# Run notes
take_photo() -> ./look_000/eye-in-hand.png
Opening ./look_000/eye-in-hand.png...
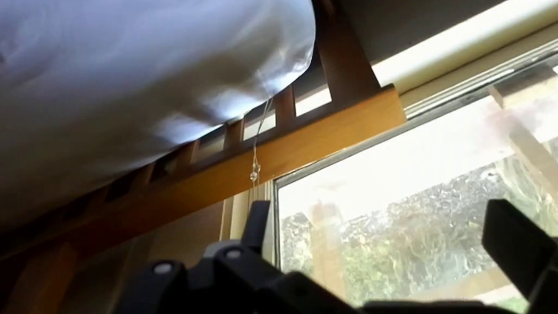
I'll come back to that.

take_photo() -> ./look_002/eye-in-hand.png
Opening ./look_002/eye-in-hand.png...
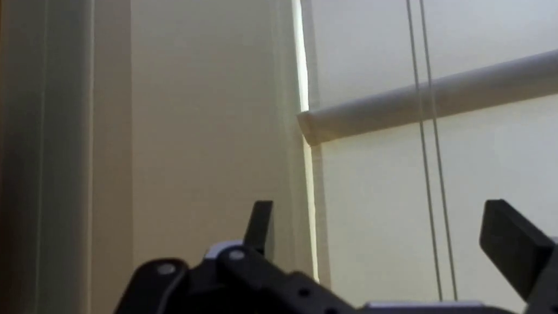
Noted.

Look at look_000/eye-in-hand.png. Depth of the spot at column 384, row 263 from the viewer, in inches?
24.4 inches

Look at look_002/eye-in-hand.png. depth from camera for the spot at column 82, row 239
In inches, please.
15.5 inches

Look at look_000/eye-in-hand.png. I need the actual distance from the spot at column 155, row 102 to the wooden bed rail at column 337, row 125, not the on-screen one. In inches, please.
11.9 inches

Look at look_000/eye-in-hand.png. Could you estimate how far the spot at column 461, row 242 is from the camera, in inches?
22.7 inches

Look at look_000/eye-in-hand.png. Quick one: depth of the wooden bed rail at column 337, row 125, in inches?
23.4 inches

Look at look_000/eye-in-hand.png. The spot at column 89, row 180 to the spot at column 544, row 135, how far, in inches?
32.0 inches

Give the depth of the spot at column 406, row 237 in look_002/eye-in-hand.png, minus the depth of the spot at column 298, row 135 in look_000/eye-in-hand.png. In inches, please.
-15.1 inches

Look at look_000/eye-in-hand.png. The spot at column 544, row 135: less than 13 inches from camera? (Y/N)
N

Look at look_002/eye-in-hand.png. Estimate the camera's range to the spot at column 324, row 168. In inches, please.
10.1 inches

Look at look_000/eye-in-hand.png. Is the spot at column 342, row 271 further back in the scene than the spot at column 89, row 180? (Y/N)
N

